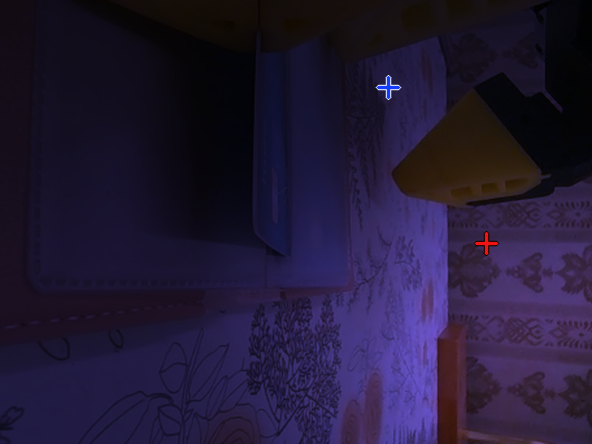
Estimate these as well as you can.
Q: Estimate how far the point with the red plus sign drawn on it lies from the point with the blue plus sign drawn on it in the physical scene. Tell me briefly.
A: Around 406 mm.
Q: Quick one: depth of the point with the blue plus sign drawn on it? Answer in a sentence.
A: It's about 300 mm away.
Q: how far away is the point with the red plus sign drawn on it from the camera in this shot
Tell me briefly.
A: 647 mm.
